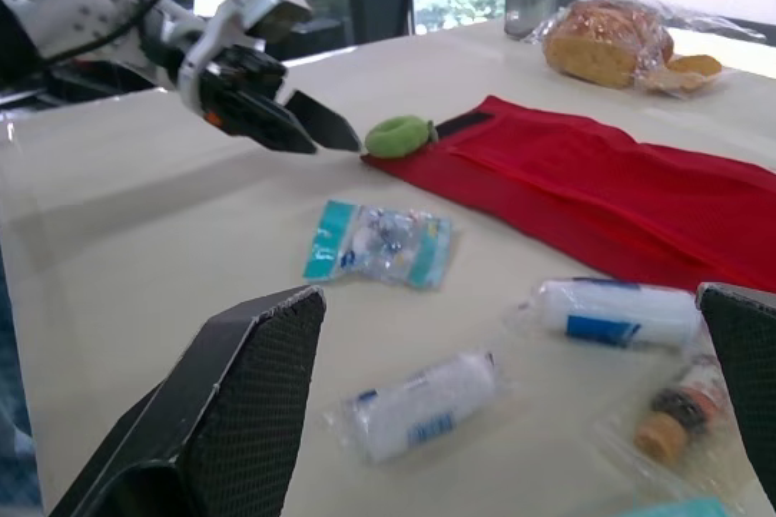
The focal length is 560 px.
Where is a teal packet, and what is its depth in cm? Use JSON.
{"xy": [387, 245], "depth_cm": 37.3}
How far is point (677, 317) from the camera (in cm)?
30.1
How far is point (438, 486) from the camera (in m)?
0.239
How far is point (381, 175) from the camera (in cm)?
47.7
